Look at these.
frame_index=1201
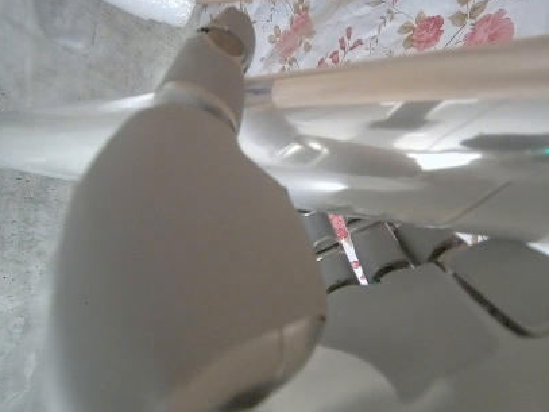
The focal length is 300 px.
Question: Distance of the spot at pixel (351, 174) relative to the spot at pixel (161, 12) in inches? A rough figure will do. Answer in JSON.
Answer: {"result_in": 24}

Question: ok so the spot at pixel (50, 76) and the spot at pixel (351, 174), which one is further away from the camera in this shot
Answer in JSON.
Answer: {"result": "spot at pixel (50, 76)"}

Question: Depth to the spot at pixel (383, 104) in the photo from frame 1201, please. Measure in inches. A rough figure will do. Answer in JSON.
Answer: {"result_in": 3}

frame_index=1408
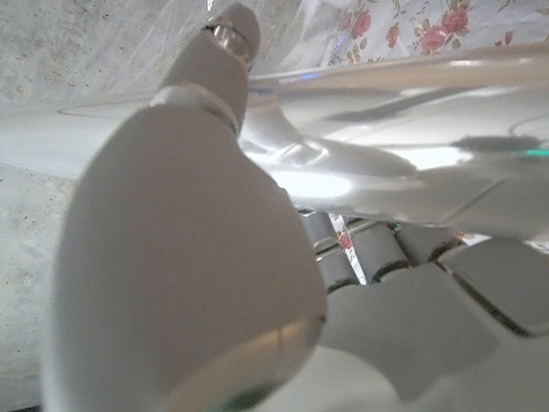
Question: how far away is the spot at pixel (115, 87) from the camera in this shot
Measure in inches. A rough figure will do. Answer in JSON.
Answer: {"result_in": 31}

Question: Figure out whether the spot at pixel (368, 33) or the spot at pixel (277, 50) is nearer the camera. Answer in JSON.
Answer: {"result": "spot at pixel (368, 33)"}

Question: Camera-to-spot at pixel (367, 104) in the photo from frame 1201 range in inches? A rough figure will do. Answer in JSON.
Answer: {"result_in": 3}

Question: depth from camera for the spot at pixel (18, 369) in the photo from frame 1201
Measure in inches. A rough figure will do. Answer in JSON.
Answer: {"result_in": 32}

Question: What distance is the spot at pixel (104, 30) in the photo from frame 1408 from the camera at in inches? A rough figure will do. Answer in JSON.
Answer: {"result_in": 29}

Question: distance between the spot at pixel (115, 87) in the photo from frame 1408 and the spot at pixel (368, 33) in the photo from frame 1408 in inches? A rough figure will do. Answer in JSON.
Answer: {"result_in": 26}

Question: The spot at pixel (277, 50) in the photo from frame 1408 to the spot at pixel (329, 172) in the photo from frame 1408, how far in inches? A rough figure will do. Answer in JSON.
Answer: {"result_in": 37}

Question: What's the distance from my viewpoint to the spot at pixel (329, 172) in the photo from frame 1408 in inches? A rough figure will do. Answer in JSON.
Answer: {"result_in": 4}

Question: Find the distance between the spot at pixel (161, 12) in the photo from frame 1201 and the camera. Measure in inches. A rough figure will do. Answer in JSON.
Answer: {"result_in": 22}

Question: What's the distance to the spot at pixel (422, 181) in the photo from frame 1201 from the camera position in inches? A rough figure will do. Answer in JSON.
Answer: {"result_in": 3}

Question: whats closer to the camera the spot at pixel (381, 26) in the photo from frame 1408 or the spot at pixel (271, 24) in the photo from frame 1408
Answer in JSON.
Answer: {"result": "spot at pixel (381, 26) in the photo from frame 1408"}

